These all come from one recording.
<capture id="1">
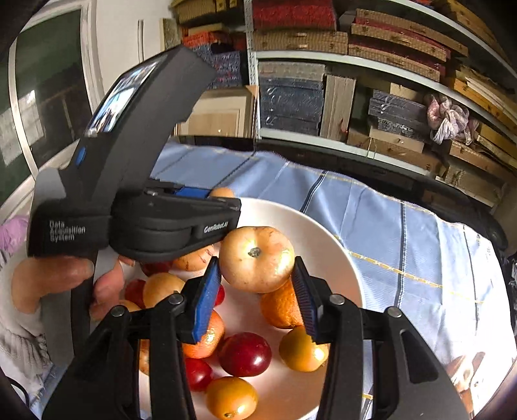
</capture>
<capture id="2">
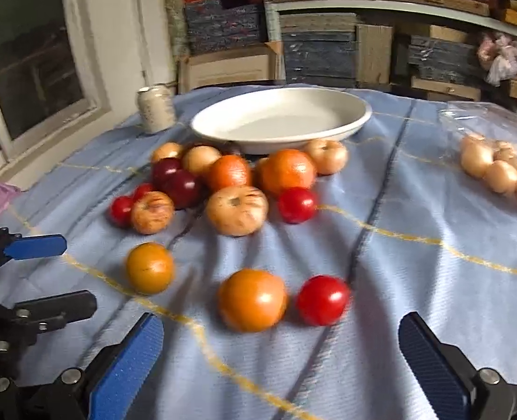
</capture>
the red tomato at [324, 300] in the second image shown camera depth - 6 in
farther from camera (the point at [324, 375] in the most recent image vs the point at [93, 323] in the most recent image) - The point at [93, 323] in the most recent image
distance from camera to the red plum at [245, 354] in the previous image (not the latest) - 4 in
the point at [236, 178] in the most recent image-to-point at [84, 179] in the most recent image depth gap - 6 in
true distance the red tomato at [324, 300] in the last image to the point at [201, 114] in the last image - 15 in
